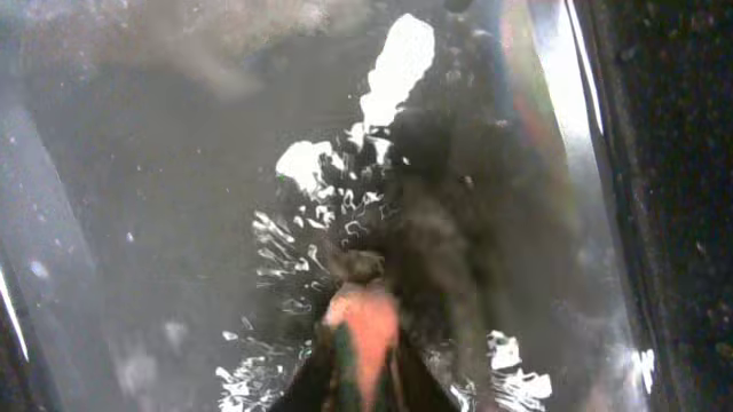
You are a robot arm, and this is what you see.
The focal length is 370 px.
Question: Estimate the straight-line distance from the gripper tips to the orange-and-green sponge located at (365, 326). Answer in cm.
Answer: About 1.2 cm.

